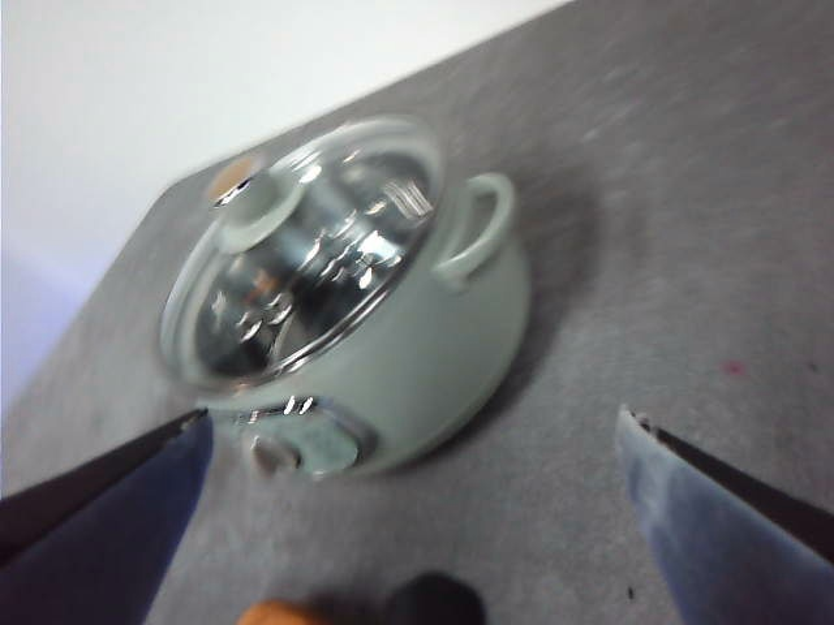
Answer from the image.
**Question:** I'd like the distance from the camera to the pot at pixel <374, 341>.
a. 0.51 meters b. 0.31 meters c. 0.84 meters
**Answer:** b

**Question:** how far left-right is the pot at pixel <374, 341> relative to the hand
a. left by 0.03 meters b. right by 0.03 meters
**Answer:** a

**Question:** How far does the TCP still need to travel forward to reach the level of the lid at pixel <310, 240>?
a. 0.16 meters b. 0.36 meters
**Answer:** b

